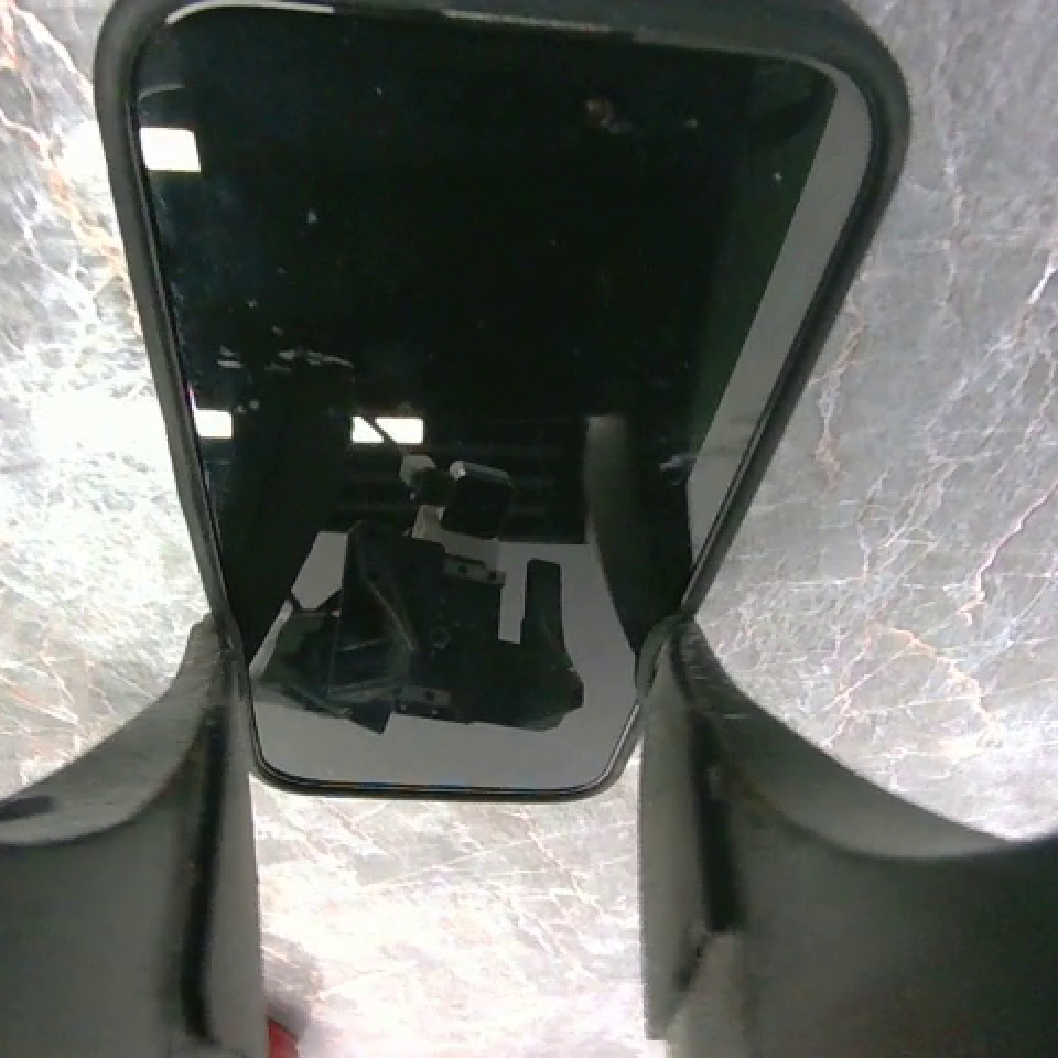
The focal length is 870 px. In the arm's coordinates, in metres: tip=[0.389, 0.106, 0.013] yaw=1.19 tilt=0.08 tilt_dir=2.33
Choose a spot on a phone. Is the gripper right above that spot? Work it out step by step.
Phone: at (494, 274)
Where the gripper would land: (470, 640)
Gap right in the image ≈ 0.004 m
Gap up in the image ≈ 0.071 m
Image right, in the arm's axes = (cos(yaw), sin(yaw)) = (cos(1.19), sin(1.19)) = (0.372, 0.928)
Image up, in the arm's axes = (-sin(yaw), cos(yaw)) = (-0.928, 0.372)
Move = gap right × image right + gap up × image up = 0.004 × (0.372, 0.928) + 0.071 × (-0.928, 0.372) = (-0.064, 0.030) m
New position = tip + move = (0.389, 0.106) + (-0.064, 0.030) = (0.325, 0.136) m
Distance to move = √((-0.064)² + 0.030²) = 0.071 m
Lined up (within 0.02 m)? 0.071 ≥ 0.02, so no
